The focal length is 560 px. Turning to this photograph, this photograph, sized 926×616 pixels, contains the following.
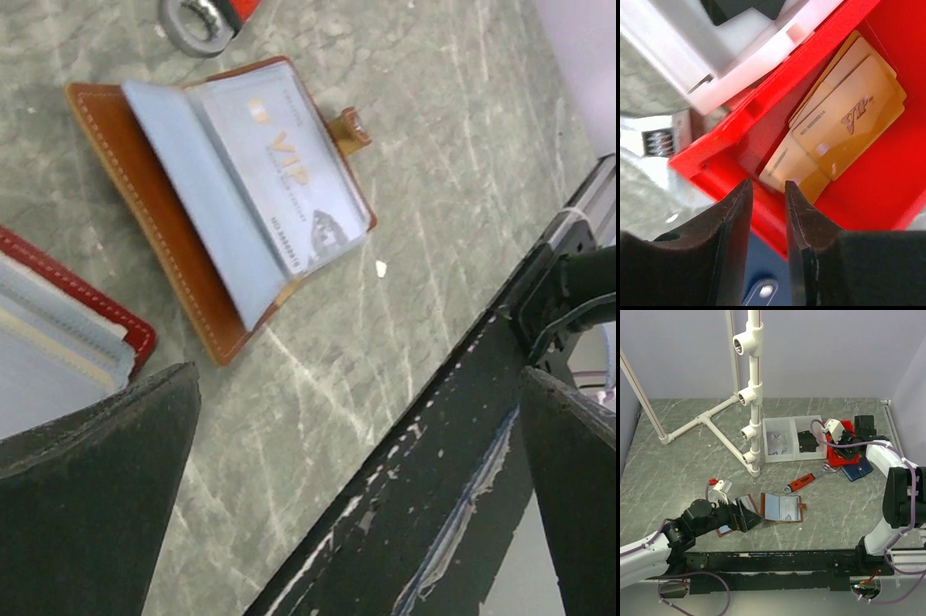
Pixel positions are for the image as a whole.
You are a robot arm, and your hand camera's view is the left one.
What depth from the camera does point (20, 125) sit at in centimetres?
21.1

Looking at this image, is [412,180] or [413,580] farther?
[412,180]

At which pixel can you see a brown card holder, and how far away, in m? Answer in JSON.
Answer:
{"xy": [173, 218], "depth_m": 0.198}

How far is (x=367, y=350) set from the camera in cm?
30.0

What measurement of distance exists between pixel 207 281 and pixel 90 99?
6.8cm

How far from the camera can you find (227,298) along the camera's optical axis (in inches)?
8.24

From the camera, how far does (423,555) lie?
29.6 centimetres

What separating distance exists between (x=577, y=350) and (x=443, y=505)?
0.236m

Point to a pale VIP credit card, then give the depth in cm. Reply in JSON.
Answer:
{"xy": [278, 168], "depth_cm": 26.5}

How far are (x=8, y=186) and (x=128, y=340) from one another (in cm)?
6.6

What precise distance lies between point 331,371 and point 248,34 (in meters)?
0.178

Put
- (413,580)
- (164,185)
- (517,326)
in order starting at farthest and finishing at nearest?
(517,326), (413,580), (164,185)

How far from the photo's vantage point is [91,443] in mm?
100

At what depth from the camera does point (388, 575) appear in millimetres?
276

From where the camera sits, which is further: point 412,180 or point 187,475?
point 412,180

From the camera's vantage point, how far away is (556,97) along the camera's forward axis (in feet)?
1.827

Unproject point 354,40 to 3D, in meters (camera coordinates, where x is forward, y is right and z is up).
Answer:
(0.348, 0.030, 0.169)

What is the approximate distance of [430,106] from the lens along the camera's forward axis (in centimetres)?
38.9

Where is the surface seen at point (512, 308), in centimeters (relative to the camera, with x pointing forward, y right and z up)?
(40.5, 15.5, 0.0)
